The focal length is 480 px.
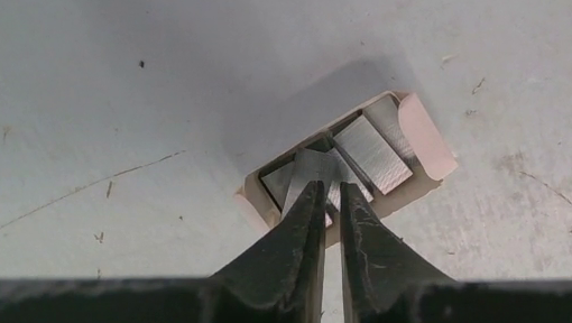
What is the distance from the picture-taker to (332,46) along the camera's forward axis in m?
0.148

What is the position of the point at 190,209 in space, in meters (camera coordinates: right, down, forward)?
(-0.033, 0.016, 0.173)

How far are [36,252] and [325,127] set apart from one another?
114 mm

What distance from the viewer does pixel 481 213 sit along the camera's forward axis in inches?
6.41

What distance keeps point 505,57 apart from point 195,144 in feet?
0.341

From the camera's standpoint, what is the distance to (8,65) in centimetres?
16.1

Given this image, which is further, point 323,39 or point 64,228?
point 64,228

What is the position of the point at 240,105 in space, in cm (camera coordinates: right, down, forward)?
(-1.4, -1.8, 15.8)

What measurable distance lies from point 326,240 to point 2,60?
11.9 cm

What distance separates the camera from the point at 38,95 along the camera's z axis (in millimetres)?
164

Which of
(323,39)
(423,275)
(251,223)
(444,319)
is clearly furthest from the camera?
(251,223)

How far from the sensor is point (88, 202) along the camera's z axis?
0.575 ft

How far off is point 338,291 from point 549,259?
0.077m

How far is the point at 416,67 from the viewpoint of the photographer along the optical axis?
148mm

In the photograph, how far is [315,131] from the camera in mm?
158

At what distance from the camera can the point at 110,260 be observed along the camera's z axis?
0.183m

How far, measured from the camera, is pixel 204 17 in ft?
0.490

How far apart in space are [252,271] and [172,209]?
0.098 meters

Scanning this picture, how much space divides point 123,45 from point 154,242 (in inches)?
2.74

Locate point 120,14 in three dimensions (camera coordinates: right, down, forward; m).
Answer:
(-0.050, -0.046, 0.152)

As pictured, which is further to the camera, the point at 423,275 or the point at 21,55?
the point at 21,55

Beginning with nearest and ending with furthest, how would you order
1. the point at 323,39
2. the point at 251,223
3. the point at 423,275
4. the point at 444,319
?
1. the point at 444,319
2. the point at 423,275
3. the point at 323,39
4. the point at 251,223

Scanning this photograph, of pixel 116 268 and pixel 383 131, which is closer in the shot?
pixel 383 131
